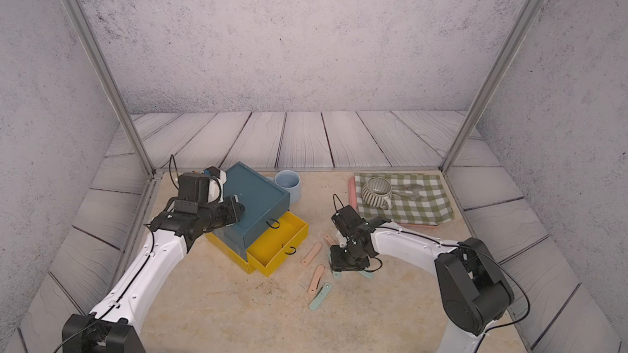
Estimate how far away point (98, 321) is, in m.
0.42
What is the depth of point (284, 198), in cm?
85.6
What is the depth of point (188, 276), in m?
0.95
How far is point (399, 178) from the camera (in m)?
1.18
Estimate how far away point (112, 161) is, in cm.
102.3
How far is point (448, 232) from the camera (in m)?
1.05
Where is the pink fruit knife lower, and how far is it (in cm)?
(318, 273), 94.1 cm
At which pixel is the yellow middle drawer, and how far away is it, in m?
(279, 245), 0.850 m
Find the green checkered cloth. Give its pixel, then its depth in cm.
(418, 198), 111.2 cm
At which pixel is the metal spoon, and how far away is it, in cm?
(415, 192), 115.3 cm
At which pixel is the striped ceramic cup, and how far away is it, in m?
(377, 191), 1.142 m
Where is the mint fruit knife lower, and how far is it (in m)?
(328, 287), 0.915 m
